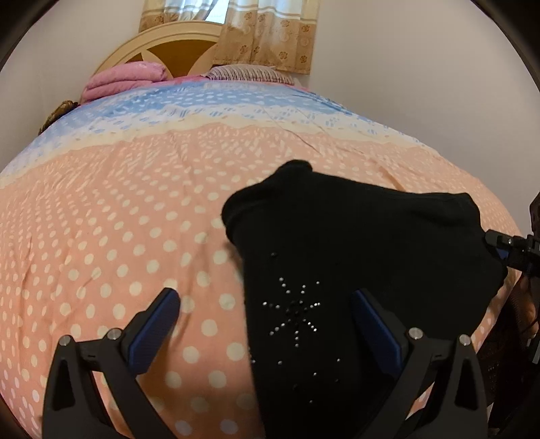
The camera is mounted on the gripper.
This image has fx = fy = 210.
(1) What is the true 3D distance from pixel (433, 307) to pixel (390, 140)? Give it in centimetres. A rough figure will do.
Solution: 50 cm
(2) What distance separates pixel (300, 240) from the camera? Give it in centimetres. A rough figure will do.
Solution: 11 cm
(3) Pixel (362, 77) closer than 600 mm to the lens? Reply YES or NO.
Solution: NO
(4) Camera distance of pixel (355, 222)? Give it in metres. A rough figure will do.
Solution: 0.12 m
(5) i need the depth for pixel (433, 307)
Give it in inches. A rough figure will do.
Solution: 4 in
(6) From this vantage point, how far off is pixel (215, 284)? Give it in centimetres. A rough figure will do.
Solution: 12 cm
